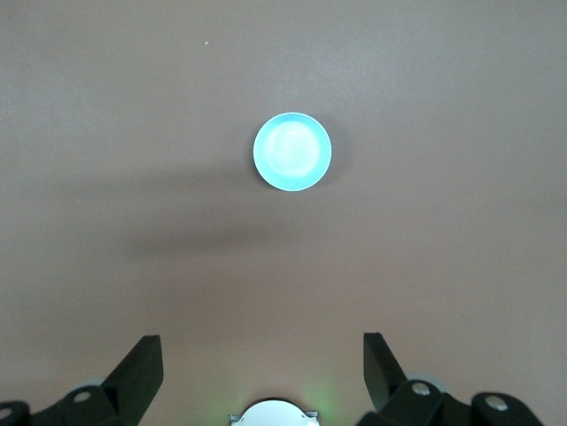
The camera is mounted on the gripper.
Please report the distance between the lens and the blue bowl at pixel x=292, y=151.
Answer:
568 millimeters
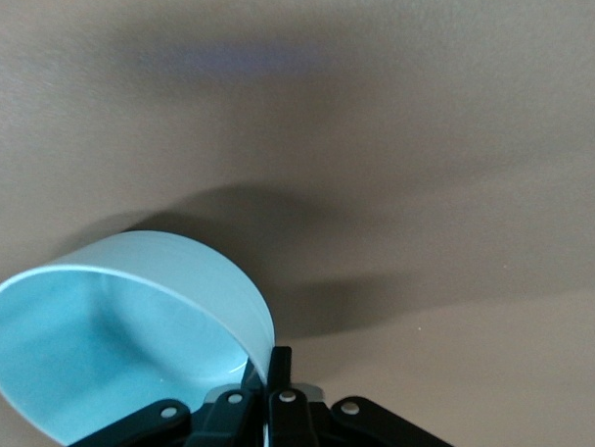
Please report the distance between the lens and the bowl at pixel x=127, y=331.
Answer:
190 millimeters
